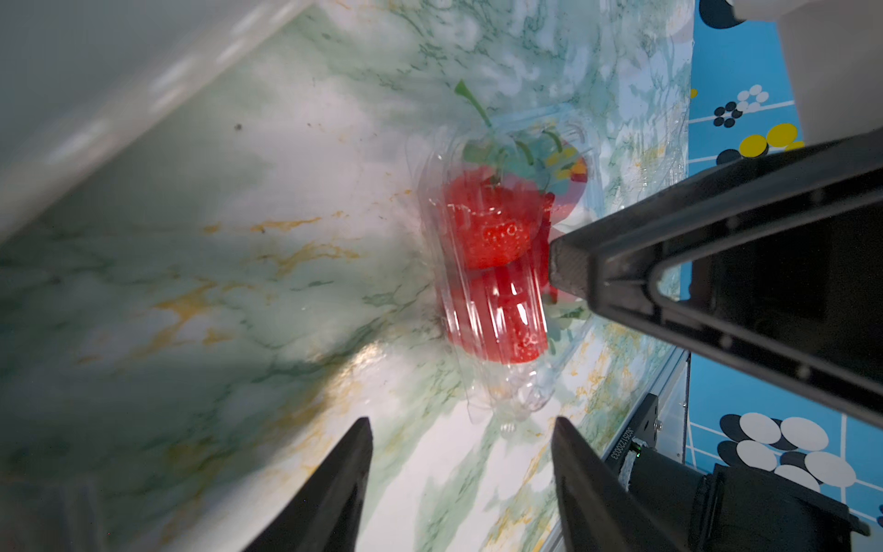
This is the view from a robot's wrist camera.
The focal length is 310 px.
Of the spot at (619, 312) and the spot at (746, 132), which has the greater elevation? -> the spot at (619, 312)
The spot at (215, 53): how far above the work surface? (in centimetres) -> 0 cm
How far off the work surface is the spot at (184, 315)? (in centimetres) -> 0 cm
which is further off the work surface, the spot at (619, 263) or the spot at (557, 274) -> the spot at (619, 263)
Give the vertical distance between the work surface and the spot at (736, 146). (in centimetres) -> 4 cm
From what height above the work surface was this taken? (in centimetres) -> 10 cm
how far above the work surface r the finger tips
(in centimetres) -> 4 cm
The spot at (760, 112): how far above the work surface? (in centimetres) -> 7 cm
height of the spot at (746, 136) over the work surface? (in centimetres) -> 5 cm
